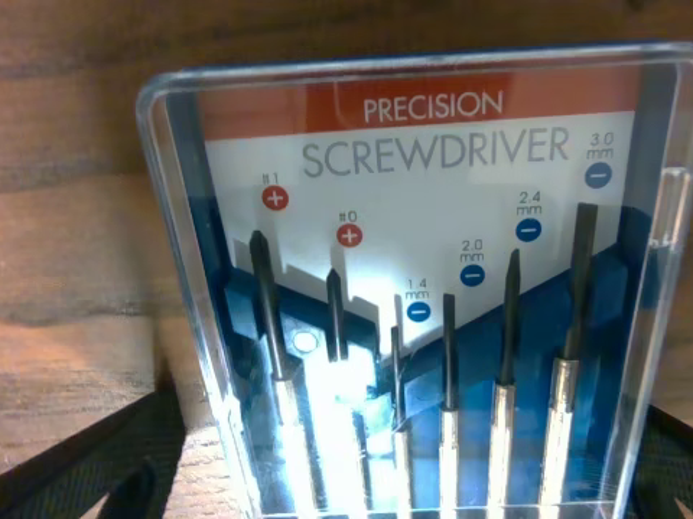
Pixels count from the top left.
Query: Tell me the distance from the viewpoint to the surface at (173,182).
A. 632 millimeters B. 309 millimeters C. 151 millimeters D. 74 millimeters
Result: D
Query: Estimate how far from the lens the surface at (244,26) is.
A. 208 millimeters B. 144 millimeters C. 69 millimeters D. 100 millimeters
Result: C
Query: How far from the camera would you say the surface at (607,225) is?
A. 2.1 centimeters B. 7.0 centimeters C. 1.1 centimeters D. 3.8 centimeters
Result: B
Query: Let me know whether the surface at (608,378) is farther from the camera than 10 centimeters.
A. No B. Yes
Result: A
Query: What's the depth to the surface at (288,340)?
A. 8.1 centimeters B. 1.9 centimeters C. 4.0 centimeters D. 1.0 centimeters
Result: A
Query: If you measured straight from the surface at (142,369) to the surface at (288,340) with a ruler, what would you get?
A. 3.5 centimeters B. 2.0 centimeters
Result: A
